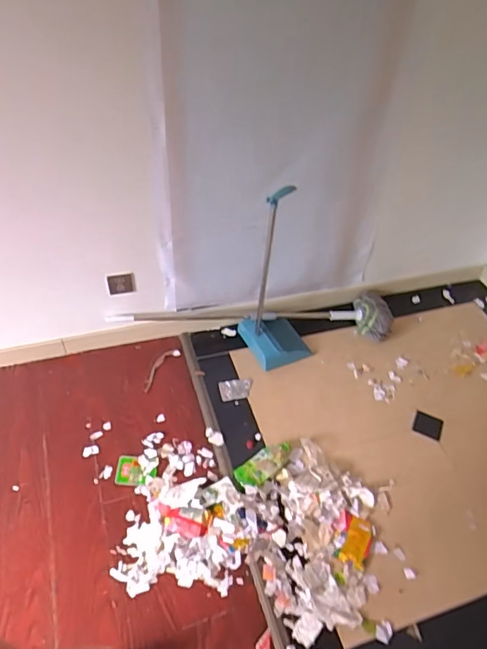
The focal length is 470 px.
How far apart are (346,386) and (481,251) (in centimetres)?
94.2

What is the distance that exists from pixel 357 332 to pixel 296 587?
981mm

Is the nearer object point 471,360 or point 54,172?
point 54,172

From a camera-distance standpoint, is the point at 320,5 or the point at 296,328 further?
the point at 296,328

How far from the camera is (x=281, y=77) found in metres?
1.085

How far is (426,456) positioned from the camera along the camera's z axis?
1562mm

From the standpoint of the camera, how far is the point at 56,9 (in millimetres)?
941

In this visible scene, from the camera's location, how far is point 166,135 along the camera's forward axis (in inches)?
50.09

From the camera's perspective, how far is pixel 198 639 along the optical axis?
1.198m

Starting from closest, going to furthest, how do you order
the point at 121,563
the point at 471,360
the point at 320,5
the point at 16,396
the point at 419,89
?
the point at 320,5 < the point at 121,563 < the point at 419,89 < the point at 16,396 < the point at 471,360

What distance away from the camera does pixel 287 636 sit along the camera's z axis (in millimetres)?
1213

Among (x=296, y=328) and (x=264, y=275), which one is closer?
(x=264, y=275)

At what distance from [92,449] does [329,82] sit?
1.305 meters

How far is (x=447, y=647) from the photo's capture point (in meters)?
1.210

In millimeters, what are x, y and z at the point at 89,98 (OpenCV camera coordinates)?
(-394, -580, 1200)

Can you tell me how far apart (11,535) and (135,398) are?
0.554 metres

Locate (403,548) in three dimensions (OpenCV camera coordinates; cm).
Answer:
(46.9, 65.7, 137.2)

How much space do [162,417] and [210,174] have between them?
829mm

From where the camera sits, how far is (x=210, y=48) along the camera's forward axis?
0.968 metres

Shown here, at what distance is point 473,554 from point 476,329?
0.935m

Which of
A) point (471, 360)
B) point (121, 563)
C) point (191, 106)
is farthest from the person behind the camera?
point (471, 360)

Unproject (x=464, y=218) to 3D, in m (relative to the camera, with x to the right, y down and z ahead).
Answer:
(0.943, -0.453, 1.994)

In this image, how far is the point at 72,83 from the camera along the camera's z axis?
3.811ft
